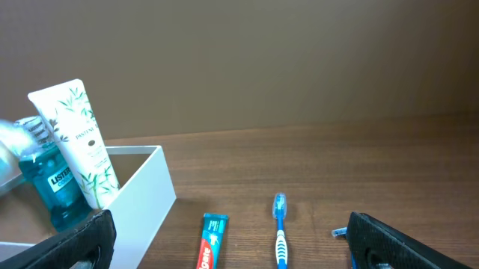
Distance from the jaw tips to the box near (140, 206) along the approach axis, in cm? 16.5
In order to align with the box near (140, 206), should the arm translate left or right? left
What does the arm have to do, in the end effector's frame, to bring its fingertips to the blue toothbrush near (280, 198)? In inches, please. 2.3 to the right / 6.1 down / 8.0 forward
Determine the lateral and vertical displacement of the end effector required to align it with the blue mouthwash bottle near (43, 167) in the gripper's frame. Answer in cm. 25.6 to the left / 10.1 down
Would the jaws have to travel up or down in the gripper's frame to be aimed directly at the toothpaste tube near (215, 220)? down
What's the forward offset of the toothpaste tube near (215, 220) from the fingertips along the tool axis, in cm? 18.3
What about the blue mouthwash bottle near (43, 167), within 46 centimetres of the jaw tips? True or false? True.
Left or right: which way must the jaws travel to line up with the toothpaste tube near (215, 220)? left
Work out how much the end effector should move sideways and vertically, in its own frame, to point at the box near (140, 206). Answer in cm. 12.2 to the left / 13.8 down
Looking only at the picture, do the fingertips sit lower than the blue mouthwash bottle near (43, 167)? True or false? True.
